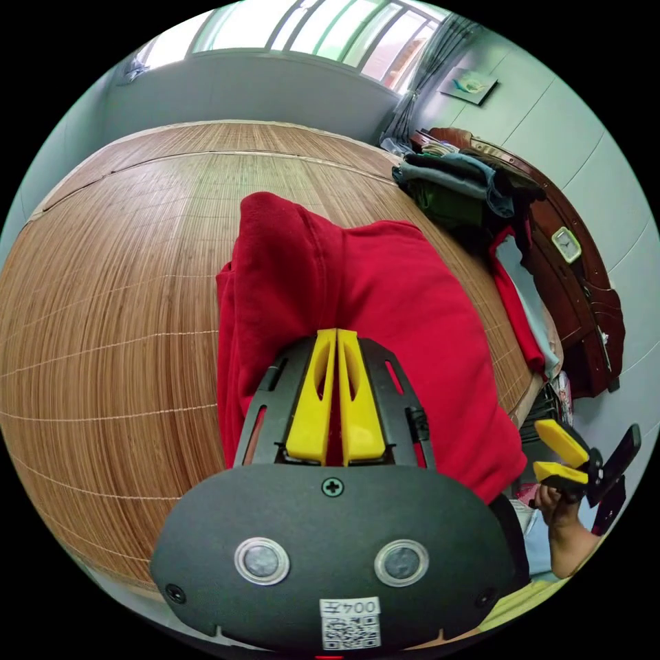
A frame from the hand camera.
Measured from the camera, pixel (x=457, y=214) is 54.3 centimeters away.
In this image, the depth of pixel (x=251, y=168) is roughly 34.1 centimeters.
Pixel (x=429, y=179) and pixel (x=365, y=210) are 34.8 centimeters apart.
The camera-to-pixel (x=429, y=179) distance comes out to 48.3 centimeters.
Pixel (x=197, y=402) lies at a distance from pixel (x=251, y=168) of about 50.8 centimeters.
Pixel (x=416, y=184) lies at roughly 53.6 centimeters from the camera.
